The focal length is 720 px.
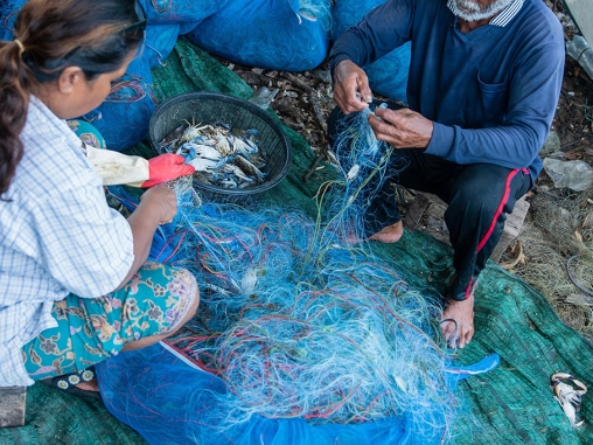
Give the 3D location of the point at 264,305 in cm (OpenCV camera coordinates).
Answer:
(-13, 32, 280)

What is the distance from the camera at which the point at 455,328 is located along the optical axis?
3147 millimetres

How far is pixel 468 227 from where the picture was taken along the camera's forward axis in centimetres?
290

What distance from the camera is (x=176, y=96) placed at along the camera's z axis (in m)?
3.47

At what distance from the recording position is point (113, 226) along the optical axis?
75.1 inches

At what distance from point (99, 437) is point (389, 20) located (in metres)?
2.08

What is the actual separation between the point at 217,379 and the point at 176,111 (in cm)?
154

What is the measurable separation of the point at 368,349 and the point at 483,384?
673 millimetres

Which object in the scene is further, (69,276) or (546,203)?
(546,203)

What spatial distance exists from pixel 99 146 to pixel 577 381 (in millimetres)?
2204

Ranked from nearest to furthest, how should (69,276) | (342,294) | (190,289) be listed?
(69,276) → (190,289) → (342,294)

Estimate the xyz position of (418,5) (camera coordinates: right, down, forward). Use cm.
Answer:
(52, -94, 311)

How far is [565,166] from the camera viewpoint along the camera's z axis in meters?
4.25

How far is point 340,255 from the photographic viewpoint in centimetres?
321

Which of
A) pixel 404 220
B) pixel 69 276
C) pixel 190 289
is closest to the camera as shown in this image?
pixel 69 276

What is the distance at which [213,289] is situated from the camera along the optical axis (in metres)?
2.87

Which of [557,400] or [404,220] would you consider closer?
[557,400]

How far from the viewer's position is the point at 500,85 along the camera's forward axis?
2937mm

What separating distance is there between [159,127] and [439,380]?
1694mm

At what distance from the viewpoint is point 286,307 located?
2802mm

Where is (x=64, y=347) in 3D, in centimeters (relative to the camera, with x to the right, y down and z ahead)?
(-72, 39, 220)

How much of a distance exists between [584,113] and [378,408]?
9.75 ft

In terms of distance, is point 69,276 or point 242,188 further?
point 242,188
